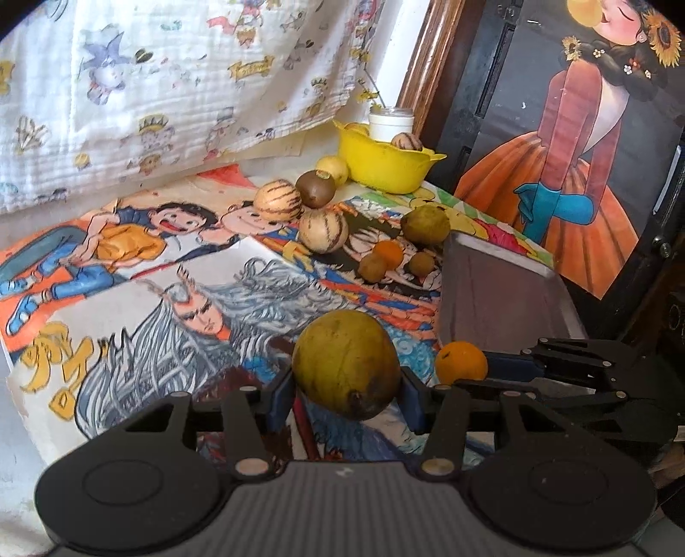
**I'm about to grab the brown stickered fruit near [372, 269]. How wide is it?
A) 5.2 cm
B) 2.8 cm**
B

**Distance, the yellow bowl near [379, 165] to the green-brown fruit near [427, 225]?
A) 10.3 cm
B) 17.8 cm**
B

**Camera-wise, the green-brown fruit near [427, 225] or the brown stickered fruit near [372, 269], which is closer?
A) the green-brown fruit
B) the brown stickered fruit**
B

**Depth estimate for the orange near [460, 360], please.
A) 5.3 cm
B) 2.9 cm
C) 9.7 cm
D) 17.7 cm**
D

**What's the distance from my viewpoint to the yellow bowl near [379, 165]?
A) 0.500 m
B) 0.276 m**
A

